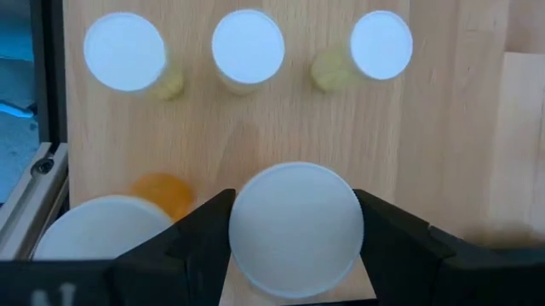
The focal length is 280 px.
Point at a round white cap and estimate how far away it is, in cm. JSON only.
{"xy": [247, 37], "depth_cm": 9.9}
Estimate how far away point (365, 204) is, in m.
0.09
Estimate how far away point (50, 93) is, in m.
0.18
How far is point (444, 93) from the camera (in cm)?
22.9
